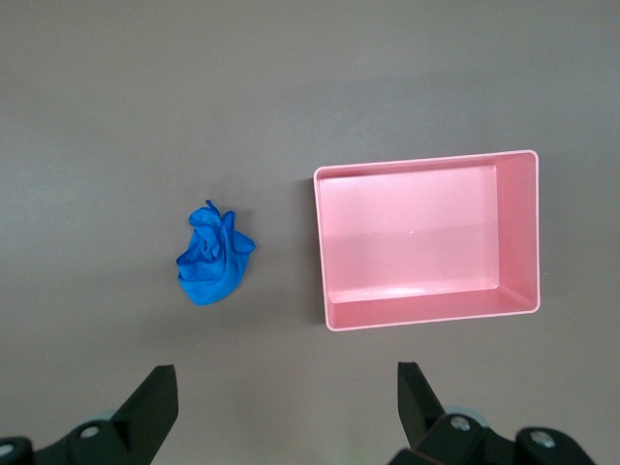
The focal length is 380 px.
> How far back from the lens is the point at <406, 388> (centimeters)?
13.5 cm.
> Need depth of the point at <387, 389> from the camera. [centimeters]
67.4 cm.
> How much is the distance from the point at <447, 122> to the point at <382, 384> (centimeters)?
46.7 cm.
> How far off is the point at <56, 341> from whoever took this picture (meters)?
0.656 m.
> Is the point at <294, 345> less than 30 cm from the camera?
No.
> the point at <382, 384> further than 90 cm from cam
No.
